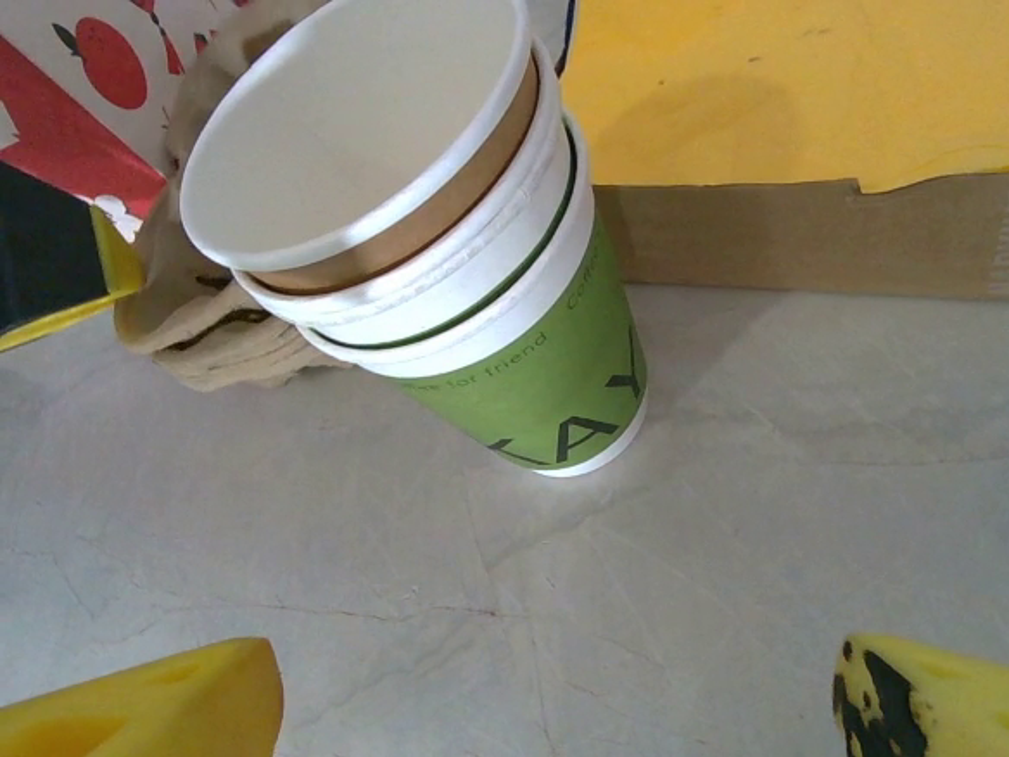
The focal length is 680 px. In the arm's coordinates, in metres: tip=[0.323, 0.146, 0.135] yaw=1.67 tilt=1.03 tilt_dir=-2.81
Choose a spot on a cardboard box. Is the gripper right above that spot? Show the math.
Cardboard box: at (992, 234)
Going straight down, the gripper lands at: (711, 744)
Offset right in the image ≈ 0.101 m
Offset up in the image ≈ 0.123 m
Image right, in the arm's axes = (cos(yaw), sin(yaw)) = (cos(1.67), sin(1.67)) = (-0.099, 0.995)
Image up, in the arm's axes = (-sin(yaw), cos(yaw)) = (-0.995, -0.099)
Move = offset right * image right + offset up * image up = 0.101 * (-0.099, 0.995) + 0.123 * (-0.995, -0.099) = (-0.132, 0.088) m
New position = tip + move = (0.323, 0.146) + (-0.132, 0.088) = (0.191, 0.234) m
Length of the move = sqrt((-0.132)^2 + 0.088^2) = 0.159 m
Lined up (within 0.02 m)? 0.159 >= 0.02, so no
